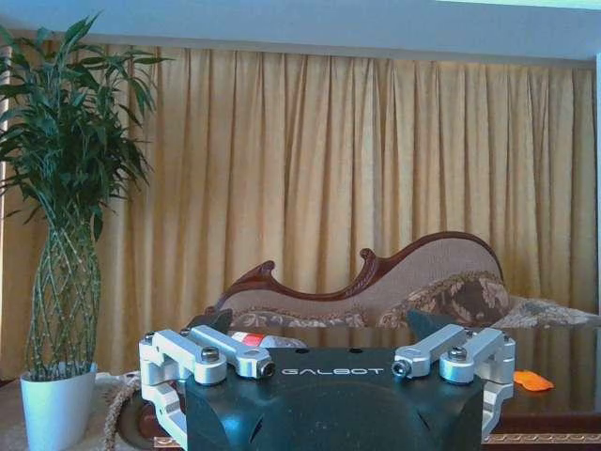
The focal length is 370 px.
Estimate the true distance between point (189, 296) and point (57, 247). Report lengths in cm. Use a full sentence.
The straight-line distance between point (189, 296) and point (57, 247) is 93.6 cm.
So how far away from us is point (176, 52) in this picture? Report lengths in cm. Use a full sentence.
Point (176, 52) appears at a camera distance of 256.3 cm.
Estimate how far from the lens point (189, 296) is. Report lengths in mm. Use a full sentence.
Point (189, 296) appears at a camera distance of 2576 mm.
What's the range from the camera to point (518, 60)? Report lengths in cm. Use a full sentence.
Relative to the camera, point (518, 60) sits at a depth of 270.6 cm.
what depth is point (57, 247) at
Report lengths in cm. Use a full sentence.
Point (57, 247) sits 183.7 cm from the camera.
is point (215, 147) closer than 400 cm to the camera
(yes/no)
Yes
